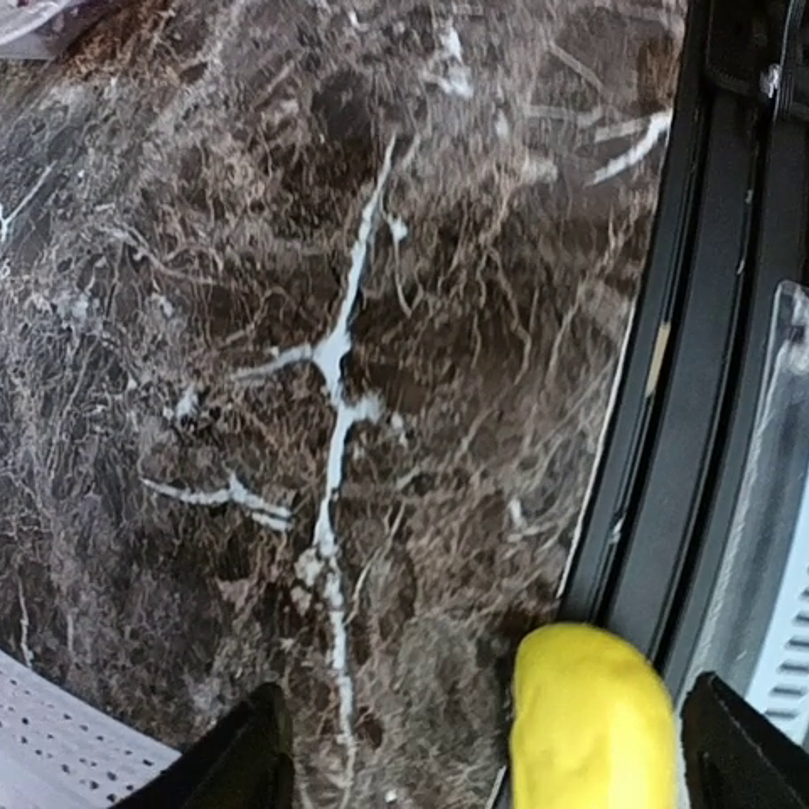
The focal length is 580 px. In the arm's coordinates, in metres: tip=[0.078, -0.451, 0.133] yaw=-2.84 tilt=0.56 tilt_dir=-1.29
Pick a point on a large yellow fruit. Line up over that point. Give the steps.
Large yellow fruit: pixel (594, 742)
Going straight down, the gripper lands at: (483, 595)
Gap right in the image ≈ 0.034 m
Gap up in the image ≈ -0.042 m
Image right, in the arm's axes = (cos(yaw), sin(yaw)) = (cos(-2.84), sin(-2.84)) = (-0.955, -0.297)
Image up, in the arm's axes = (-sin(yaw), cos(yaw)) = (0.297, -0.955)
Move = gap right × image right + gap up × image up = 0.034 × (-0.955, -0.297) + (-0.042) × (0.297, -0.955) = (-0.045, 0.030) m
Goal = tip + move = (0.078, -0.451) + (-0.045, 0.030) = (0.033, -0.421) m
Length of the move = √((-0.045)² + 0.030²) = 0.054 m
Lined up already (within 0.02 m)? 0.054 ≥ 0.02, so no
